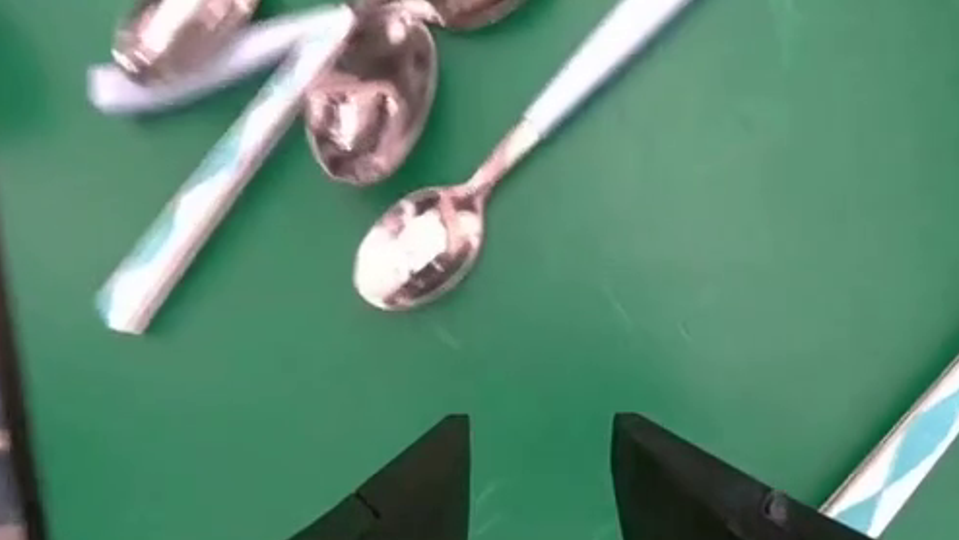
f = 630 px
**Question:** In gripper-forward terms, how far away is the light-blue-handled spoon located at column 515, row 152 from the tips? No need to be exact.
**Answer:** 10 centimeters

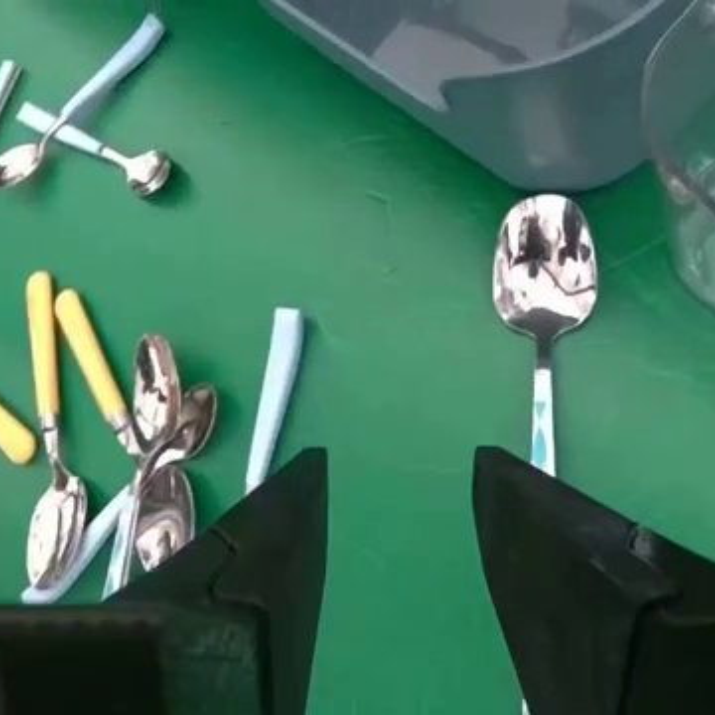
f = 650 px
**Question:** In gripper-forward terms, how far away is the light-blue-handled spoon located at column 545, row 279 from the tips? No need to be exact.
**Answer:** 16 centimeters

